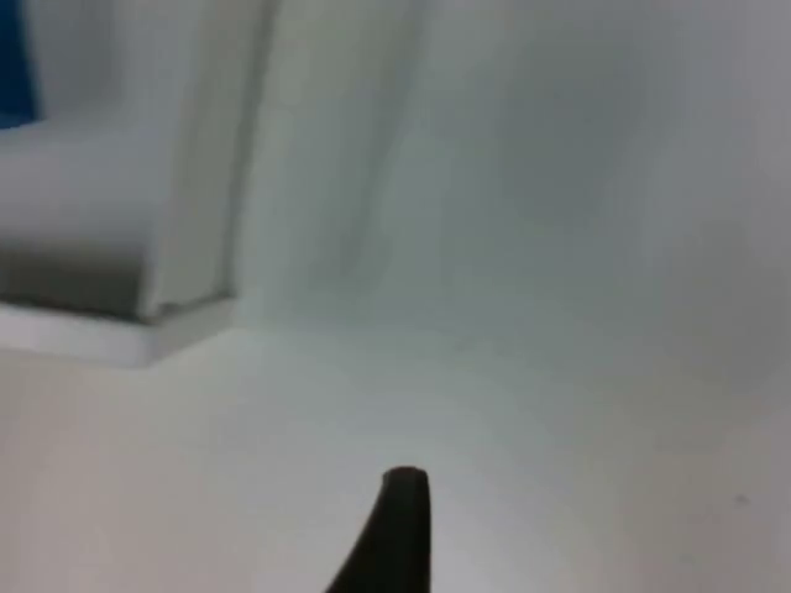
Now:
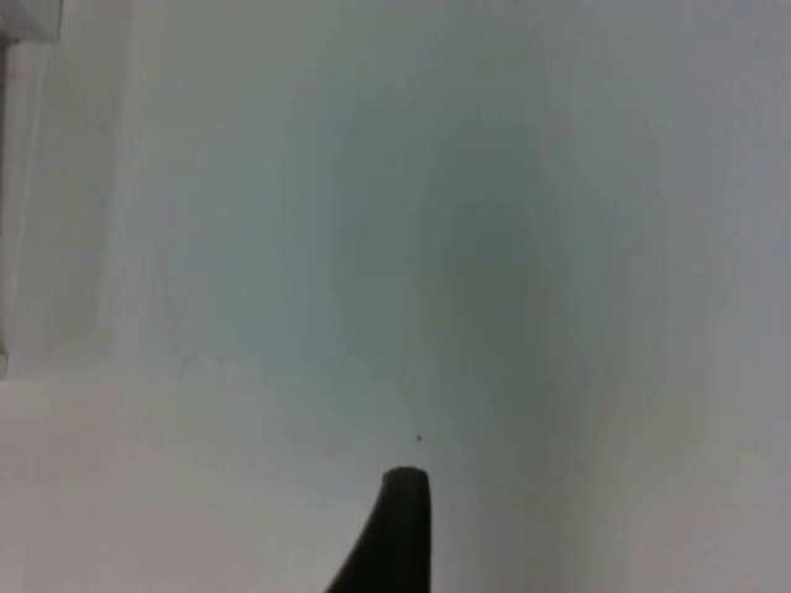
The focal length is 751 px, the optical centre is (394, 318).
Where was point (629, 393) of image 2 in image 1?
out of view
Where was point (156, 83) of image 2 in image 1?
out of view
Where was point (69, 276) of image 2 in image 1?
[314, 208]
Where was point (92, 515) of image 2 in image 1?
[314, 517]
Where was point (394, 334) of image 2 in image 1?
[735, 357]
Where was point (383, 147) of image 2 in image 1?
[766, 89]
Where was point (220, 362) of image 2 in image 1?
[494, 355]
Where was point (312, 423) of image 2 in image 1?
[603, 455]
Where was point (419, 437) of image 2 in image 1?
[743, 499]
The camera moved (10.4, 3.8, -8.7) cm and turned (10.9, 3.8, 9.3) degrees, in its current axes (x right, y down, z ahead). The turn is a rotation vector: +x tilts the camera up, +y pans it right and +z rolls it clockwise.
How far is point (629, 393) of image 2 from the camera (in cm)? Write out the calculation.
In image 1: out of view, so can't triangulate
Depth ≈ 34.3 cm
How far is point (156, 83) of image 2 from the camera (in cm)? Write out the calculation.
In image 1: out of view, so can't triangulate
Depth ≈ 37.2 cm
